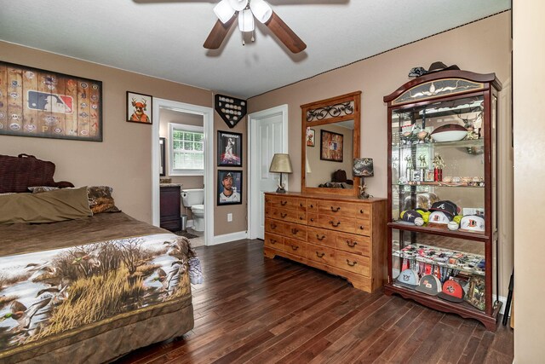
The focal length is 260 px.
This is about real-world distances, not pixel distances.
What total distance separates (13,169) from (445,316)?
4.22 metres

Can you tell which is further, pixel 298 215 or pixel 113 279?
pixel 298 215

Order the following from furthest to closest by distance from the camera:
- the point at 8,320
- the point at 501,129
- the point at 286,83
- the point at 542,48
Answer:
the point at 286,83 → the point at 501,129 → the point at 8,320 → the point at 542,48

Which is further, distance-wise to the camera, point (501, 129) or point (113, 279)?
point (501, 129)

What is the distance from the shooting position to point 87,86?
3.17m

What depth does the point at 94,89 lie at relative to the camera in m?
3.22

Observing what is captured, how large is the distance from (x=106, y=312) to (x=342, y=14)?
2761mm

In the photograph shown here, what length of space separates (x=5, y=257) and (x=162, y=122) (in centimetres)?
451

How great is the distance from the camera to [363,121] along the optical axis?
312 centimetres

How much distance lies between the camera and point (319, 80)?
3.58 meters

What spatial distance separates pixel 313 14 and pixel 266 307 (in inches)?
99.9

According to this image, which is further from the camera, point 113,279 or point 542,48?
point 113,279

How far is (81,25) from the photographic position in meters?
2.38

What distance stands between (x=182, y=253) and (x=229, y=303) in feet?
2.77

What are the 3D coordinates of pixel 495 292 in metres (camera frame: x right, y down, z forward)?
(1.88, 0.93, 2.23)

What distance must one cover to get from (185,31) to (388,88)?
2.17 meters

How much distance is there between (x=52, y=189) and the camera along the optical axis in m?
2.64

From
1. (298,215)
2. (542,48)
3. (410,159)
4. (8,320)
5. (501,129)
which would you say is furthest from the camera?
(298,215)

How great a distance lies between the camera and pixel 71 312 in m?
1.43

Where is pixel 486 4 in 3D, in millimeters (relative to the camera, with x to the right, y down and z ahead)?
(1692, -1400, 2090)

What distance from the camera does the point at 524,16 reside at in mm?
1101

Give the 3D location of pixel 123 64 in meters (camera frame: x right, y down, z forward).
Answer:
(-1.83, -1.45, 3.25)

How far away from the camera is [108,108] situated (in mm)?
3344
